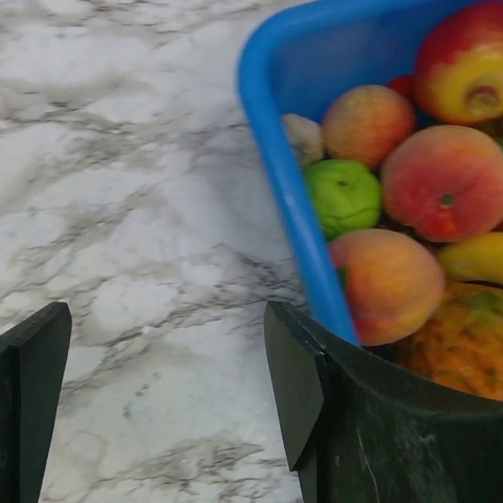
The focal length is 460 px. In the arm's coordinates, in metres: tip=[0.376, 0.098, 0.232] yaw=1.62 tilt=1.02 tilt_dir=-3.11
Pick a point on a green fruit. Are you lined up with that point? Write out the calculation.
Green fruit: at (343, 193)
Going straight down, the gripper lands at: (173, 316)
Gap right in the picture ≈ 0.115 m
Gap up in the picture ≈ 0.079 m
Picture right, in the arm's axes = (cos(yaw), sin(yaw)) = (cos(1.62), sin(1.62)) = (-0.049, 0.999)
Picture up, in the arm's axes = (-sin(yaw), cos(yaw)) = (-0.999, -0.049)
Move = gap right × picture right + gap up × picture up = 0.115 × (-0.049, 0.999) + 0.079 × (-0.999, -0.049) = (-0.085, 0.111) m
Goal = tip + move = (0.376, 0.098) + (-0.085, 0.111) = (0.291, 0.209) m
Distance to move = √((-0.085)² + 0.111²) = 0.140 m
Lined up (within 0.02 m)? 0.140 ≥ 0.02, so no
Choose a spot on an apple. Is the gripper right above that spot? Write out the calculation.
Apple: at (481, 58)
Going straight down, the gripper lands at: (173, 316)
Gap right in the picture ≈ 0.181 m
Gap up in the picture ≈ 0.145 m
Picture right, in the arm's axes = (cos(yaw), sin(yaw)) = (cos(1.62), sin(1.62)) = (-0.049, 0.999)
Picture up, in the arm's axes = (-sin(yaw), cos(yaw)) = (-0.999, -0.049)
Move = gap right × picture right + gap up × picture up = 0.181 × (-0.049, 0.999) + 0.145 × (-0.999, -0.049) = (-0.154, 0.174) m
Goal = tip + move = (0.376, 0.098) + (-0.154, 0.174) = (0.222, 0.272) m
Distance to move = √((-0.154)² + 0.174²) = 0.232 m
Lined up (within 0.02 m)? 0.232 ≥ 0.02, so no
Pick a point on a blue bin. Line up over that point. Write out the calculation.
Blue bin: at (277, 157)
Going straight down, the gripper lands at: (173, 316)
Gap right in the picture ≈ 0.058 m
Gap up in the picture ≈ 0.083 m
Picture right, in the arm's axes = (cos(yaw), sin(yaw)) = (cos(1.62), sin(1.62)) = (-0.049, 0.999)
Picture up, in the arm's axes = (-sin(yaw), cos(yaw)) = (-0.999, -0.049)
Move = gap right × picture right + gap up × picture up = 0.058 × (-0.049, 0.999) + 0.083 × (-0.999, -0.049) = (-0.086, 0.054) m
Goal = tip + move = (0.376, 0.098) + (-0.086, 0.054) = (0.290, 0.152) m
Distance to move = √((-0.086)² + 0.054²) = 0.102 m
Lined up to begin with (within 0.02 m)? 0.102 ≥ 0.02, so no
